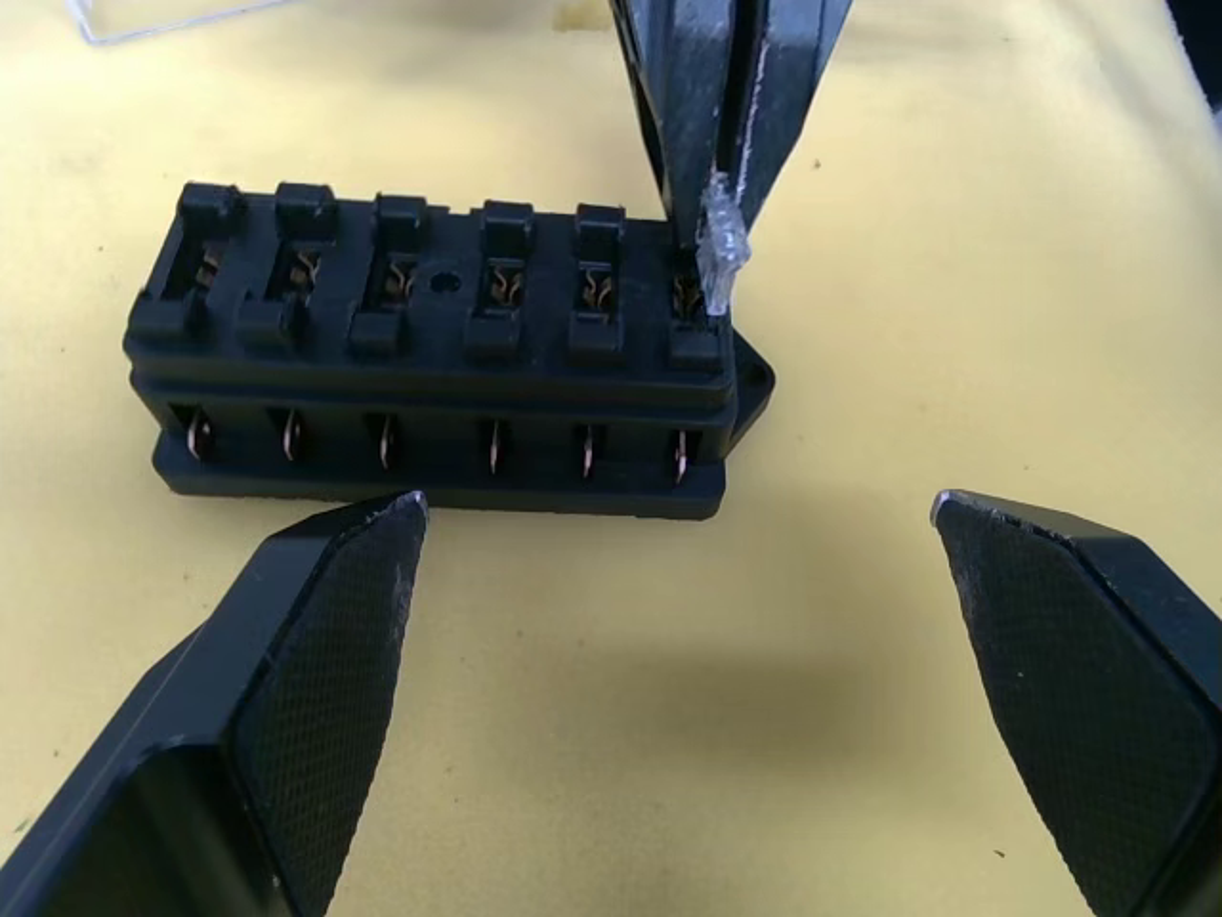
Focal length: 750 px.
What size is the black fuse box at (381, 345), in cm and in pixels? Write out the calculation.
Physical size ≈ 10.1 cm
Edges: (127, 333), (767, 365)
Size in the image = √((767 − 127)² + (365 − 333)²) = 641 px
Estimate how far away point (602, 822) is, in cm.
10.3
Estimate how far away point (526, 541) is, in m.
0.124
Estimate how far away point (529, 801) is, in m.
0.103
